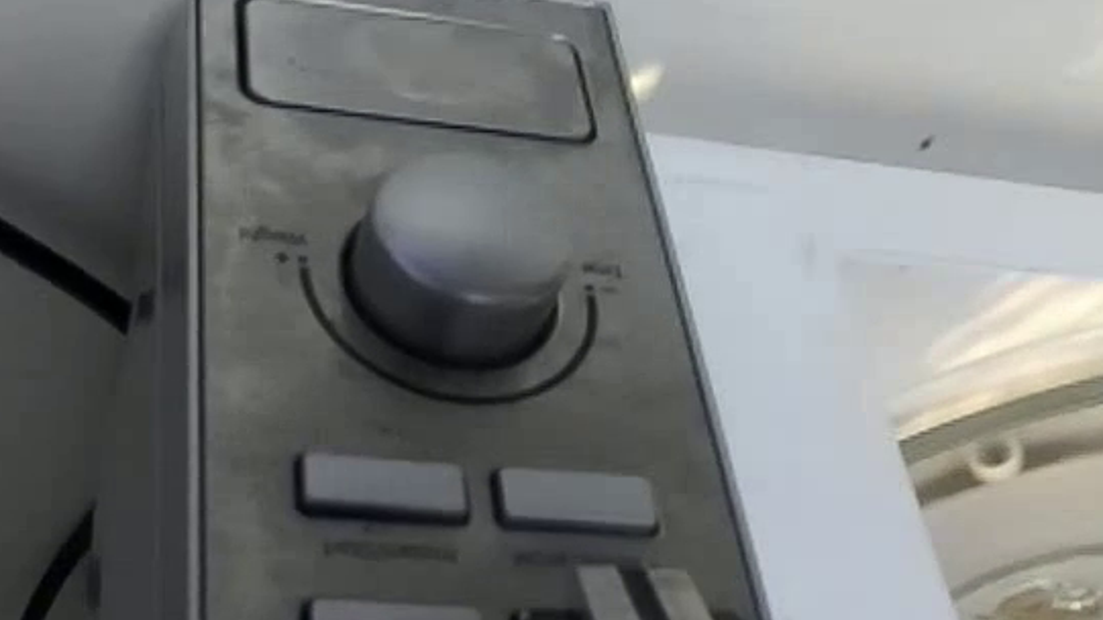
What depth would a depth sensor at the camera report for the round knob in inches? Digits only.
Answer: 7.7
open gripper how much for the round knob in inches? Digits only.
Answer: 1.2
